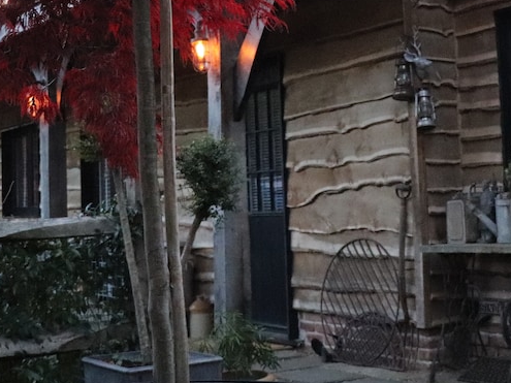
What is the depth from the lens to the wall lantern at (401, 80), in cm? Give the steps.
Edges: (406, 61), (400, 101)
Real span across the view ≈ 29.1 cm
Apparent span = √((406 − 400)² + (101 − 61)²) = 40 px
Focal length ≈ 960 px
Distance = focal length × real span ÷ apparent span = 960 × 29.1 ÷ 40 = 698.4 cm
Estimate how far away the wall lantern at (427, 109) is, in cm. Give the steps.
Edges: (425, 87), (427, 129)
Real span across the view ≈ 30.1 cm
Apparent span = √((427 − 425)² + (129 − 87)²) = 42 px
Distance = focal length × real span ÷ apparent span = 960 × 30.1 ÷ 42 = 688.0 cm
